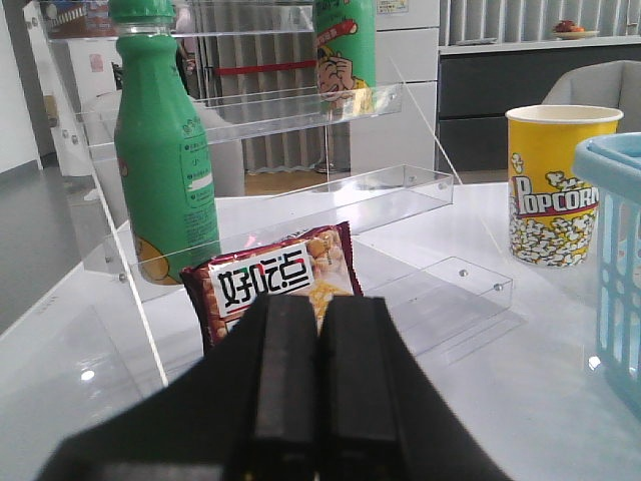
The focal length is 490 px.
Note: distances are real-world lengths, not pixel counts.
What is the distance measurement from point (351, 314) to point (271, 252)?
0.881 feet

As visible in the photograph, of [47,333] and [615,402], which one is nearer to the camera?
[615,402]

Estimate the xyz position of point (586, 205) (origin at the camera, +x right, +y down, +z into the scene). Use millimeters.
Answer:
(297, -14, 555)

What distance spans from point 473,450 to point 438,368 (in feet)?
1.23

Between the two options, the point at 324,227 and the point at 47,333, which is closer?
the point at 324,227

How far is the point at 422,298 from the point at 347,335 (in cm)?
46.0

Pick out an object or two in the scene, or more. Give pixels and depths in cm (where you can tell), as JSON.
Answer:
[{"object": "clear acrylic shelf", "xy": [300, 105]}, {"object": "popcorn cup", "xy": [555, 179], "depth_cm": 54.3}, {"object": "maroon-edged cracker bag", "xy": [275, 276], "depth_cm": 36.7}, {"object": "green bottle", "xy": [165, 161], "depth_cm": 34.7}]

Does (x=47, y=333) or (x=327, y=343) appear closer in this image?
(x=327, y=343)

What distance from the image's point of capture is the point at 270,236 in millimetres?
406

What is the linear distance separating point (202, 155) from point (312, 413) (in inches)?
12.15

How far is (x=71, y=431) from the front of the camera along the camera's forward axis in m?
0.38

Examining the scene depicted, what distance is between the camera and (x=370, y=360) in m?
0.09

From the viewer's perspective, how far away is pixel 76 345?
0.49m

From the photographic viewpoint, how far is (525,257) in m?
0.60

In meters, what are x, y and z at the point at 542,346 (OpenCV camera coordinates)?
(0.199, 0.115, 0.447)

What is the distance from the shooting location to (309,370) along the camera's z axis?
0.09 meters

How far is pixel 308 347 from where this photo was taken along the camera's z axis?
9.5 centimetres

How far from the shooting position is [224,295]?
0.35 meters
